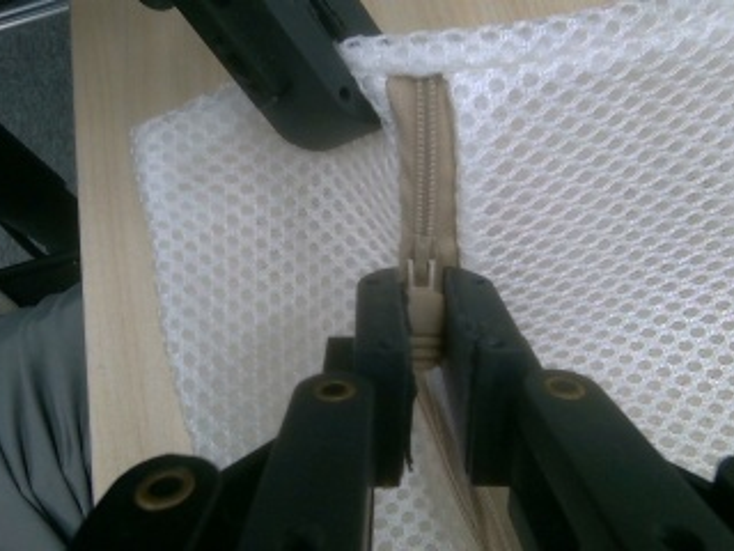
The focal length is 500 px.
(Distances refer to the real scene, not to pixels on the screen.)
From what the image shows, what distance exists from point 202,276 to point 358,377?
0.263 feet

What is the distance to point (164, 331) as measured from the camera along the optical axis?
0.459ft

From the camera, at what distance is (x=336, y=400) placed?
65 mm

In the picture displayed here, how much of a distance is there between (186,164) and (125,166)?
0.032 meters

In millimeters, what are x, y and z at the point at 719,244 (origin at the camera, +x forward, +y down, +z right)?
(124, -8, 89)

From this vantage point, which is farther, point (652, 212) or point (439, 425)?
point (652, 212)

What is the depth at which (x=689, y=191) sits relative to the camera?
125 mm

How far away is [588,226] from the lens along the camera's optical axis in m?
0.126

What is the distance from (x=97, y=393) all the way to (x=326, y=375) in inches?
3.99

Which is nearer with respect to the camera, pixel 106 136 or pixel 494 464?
pixel 494 464

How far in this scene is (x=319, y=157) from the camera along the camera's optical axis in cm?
13.1

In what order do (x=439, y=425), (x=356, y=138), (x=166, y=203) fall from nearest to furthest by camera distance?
(x=439, y=425) < (x=356, y=138) < (x=166, y=203)

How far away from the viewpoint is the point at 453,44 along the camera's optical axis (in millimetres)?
122

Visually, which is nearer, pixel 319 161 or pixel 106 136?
pixel 319 161

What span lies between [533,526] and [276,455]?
35 millimetres

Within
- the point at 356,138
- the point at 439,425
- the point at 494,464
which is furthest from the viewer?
the point at 356,138

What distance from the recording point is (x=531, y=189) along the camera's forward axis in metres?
0.126

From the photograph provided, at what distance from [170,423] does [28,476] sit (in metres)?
0.104

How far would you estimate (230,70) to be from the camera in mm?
105

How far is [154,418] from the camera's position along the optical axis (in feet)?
0.449

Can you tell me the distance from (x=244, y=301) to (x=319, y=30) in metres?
0.069

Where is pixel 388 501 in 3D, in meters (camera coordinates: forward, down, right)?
(0.094, 0.043, 0.004)

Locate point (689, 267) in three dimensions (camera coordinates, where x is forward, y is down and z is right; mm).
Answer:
(123, -2, 81)
